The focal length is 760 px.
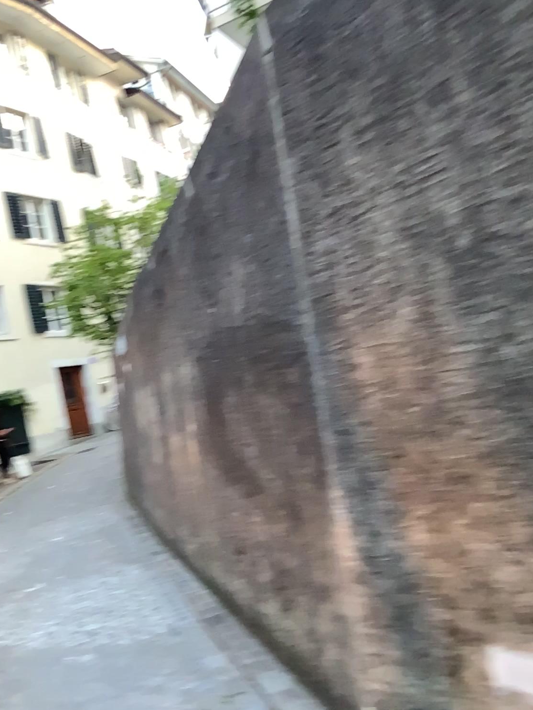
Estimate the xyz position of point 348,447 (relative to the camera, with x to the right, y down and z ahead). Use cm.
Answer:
(29, 32, 270)

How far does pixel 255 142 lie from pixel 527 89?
1588 millimetres

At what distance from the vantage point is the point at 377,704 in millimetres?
2672

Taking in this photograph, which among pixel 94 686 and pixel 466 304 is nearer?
pixel 466 304

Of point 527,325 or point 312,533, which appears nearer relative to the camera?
point 527,325

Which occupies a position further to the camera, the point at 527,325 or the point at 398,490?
the point at 398,490

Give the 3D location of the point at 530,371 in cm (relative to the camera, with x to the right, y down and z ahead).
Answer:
(67, 4, 192)

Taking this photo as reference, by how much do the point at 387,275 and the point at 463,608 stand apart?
1.01 metres

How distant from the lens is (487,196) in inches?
78.4

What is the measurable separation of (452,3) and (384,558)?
1.72m

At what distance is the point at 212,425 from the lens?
182 inches

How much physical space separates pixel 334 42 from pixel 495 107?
0.84 metres

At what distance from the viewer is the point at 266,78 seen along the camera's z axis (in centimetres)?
304

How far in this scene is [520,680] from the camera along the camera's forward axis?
204 centimetres

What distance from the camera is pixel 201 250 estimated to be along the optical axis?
4.46 metres

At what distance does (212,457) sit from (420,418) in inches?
101

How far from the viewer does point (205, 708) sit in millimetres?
3522

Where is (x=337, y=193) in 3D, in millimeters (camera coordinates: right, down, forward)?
(247, -562, 2616)

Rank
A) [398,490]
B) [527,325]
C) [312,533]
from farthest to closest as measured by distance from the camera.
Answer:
[312,533] → [398,490] → [527,325]

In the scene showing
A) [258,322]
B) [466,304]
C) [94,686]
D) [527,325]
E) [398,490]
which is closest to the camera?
[527,325]

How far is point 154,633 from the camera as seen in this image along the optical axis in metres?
4.75

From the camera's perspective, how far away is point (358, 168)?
2490mm

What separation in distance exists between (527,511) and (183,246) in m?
3.43
